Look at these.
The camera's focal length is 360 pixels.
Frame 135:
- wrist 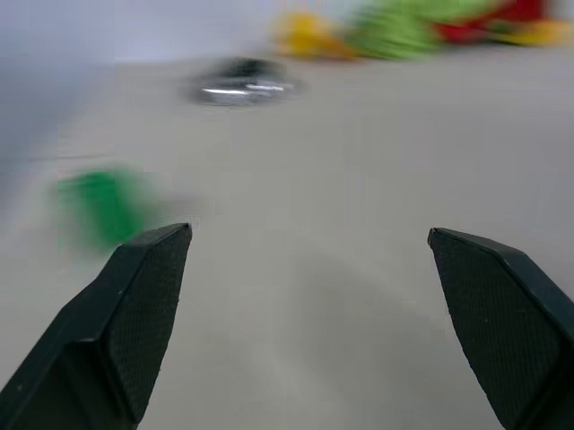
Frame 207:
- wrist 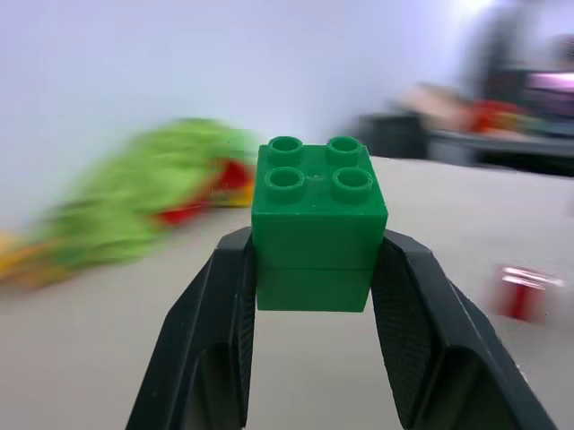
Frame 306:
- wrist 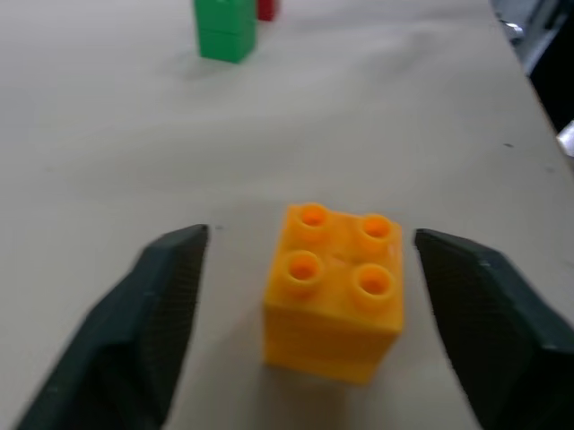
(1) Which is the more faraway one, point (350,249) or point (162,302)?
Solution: For point (350,249) versus point (162,302), the deeper object is point (350,249).
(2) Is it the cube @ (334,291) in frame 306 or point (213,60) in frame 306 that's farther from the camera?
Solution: In terms of distance to the camera, between the cube @ (334,291) in frame 306 and point (213,60) in frame 306 the larger belongs to point (213,60) in frame 306.
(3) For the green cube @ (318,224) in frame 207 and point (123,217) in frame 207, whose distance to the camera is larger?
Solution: Of the green cube @ (318,224) in frame 207 and point (123,217) in frame 207, the more remote from the camera is point (123,217) in frame 207.
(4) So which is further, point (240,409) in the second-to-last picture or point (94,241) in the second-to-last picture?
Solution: Of point (240,409) in the second-to-last picture and point (94,241) in the second-to-last picture, the more remote from the camera is point (94,241) in the second-to-last picture.
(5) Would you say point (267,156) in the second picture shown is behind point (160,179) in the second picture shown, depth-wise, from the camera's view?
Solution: No.
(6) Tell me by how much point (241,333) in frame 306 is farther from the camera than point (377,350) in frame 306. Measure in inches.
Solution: Relative to point (377,350) in frame 306, point (241,333) in frame 306 is further back by 0.8 inches.
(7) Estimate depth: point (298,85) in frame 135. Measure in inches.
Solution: The distance between the lens and point (298,85) in frame 135 is 18.2 inches.
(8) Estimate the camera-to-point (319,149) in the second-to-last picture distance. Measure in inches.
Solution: Point (319,149) in the second-to-last picture lies at roughly 4.1 inches from the camera.
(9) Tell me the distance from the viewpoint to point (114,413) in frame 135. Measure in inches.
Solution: The camera is separated from point (114,413) in frame 135 by 2.5 inches.
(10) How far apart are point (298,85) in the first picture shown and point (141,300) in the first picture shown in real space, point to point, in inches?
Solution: The distance separating point (298,85) in the first picture shown and point (141,300) in the first picture shown is roughly 17.3 inches.
